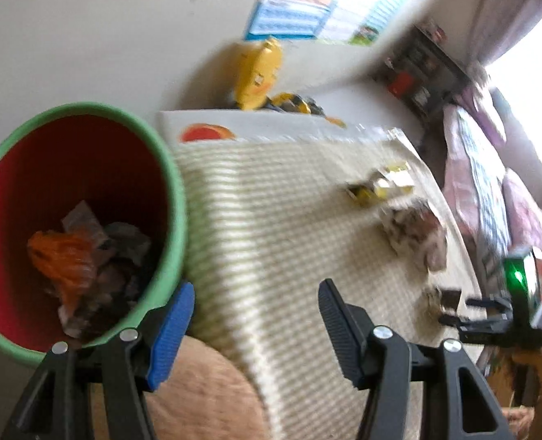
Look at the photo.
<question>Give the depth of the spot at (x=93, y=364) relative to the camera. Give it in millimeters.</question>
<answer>57mm.</answer>
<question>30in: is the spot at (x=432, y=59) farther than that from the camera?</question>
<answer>Yes.</answer>
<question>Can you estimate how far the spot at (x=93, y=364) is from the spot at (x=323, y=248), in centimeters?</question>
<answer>24.1cm.</answer>
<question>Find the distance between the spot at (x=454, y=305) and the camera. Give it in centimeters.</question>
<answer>28.5cm.</answer>
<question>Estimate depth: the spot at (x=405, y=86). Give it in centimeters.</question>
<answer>187.0cm.</answer>
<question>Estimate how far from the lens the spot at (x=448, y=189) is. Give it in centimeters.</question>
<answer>66.1cm.</answer>
